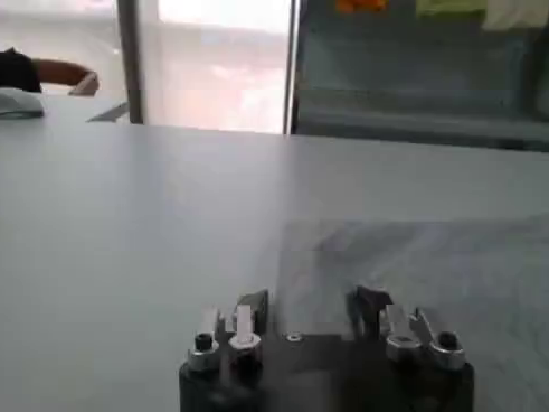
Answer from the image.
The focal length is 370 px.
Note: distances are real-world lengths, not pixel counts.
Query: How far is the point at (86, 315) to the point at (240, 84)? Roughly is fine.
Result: Around 156 cm.
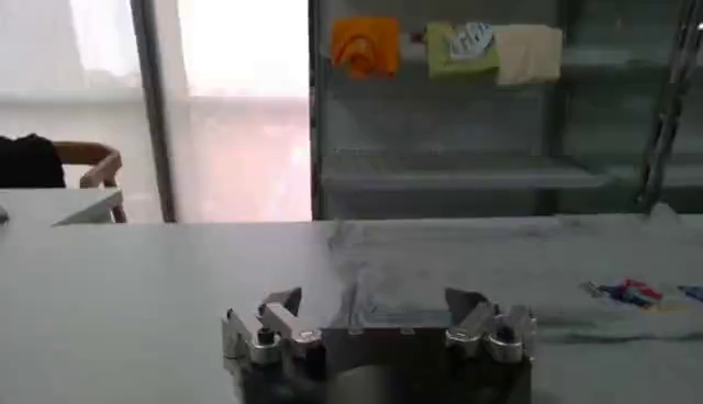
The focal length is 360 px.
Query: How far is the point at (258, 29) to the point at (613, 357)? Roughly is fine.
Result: Around 156 cm.
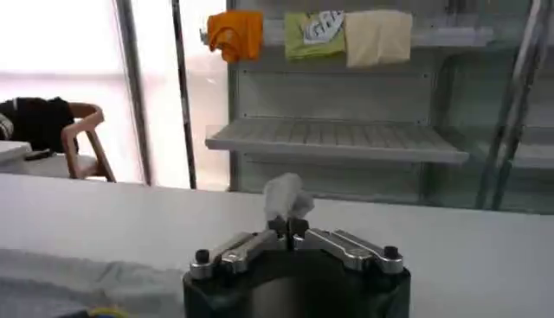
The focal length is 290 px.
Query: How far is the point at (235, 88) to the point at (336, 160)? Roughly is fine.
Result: Around 59 cm.
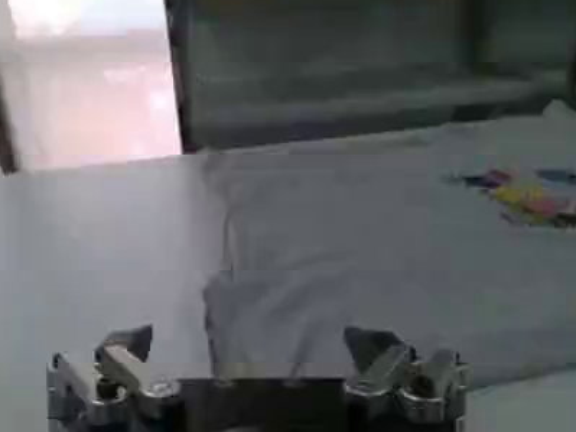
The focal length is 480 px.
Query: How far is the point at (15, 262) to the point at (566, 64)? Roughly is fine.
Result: Around 132 cm.
